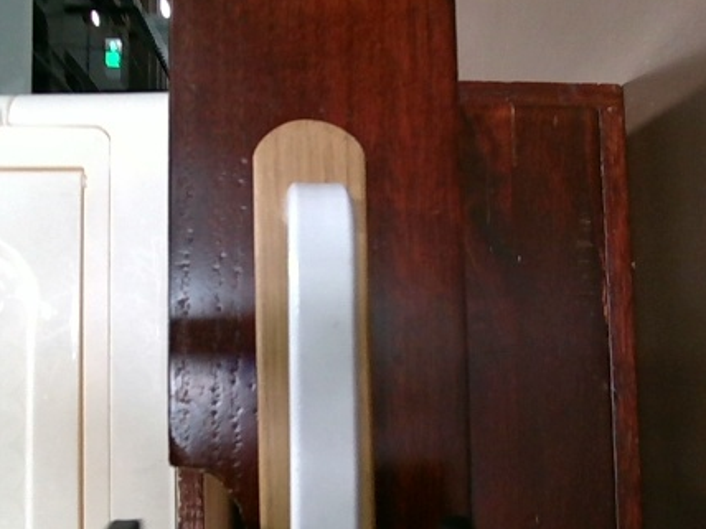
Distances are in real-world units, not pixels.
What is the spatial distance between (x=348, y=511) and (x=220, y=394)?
0.048 meters

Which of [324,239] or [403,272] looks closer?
[324,239]

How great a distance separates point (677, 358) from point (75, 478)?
256 millimetres

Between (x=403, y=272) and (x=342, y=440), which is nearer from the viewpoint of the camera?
(x=342, y=440)

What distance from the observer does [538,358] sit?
28.6 cm

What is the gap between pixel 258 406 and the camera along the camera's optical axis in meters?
0.159

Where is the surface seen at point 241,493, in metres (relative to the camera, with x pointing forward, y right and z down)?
(0.158, -0.028, 0.058)

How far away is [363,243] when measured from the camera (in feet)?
0.501

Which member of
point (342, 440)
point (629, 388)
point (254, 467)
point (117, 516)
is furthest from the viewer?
point (629, 388)

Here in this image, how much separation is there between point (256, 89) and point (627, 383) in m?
0.214

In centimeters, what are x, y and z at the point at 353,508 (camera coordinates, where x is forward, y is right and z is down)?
(13.2, 0.0, 5.1)

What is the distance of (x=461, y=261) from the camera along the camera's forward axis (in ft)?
0.570

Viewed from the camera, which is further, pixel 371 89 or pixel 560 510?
pixel 560 510

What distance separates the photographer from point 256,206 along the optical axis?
16.5 centimetres

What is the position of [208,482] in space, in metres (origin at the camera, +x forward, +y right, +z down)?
(0.273, -0.063, 0.096)

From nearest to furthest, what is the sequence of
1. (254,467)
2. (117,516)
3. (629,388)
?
(254,467) → (117,516) → (629,388)

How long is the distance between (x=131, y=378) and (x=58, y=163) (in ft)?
0.327

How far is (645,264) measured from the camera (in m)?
0.280

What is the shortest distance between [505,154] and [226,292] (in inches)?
6.82

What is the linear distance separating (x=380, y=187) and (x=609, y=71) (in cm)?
19.4

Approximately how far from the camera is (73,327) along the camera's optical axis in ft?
0.897

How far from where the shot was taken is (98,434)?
0.885ft

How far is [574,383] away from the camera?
286 mm
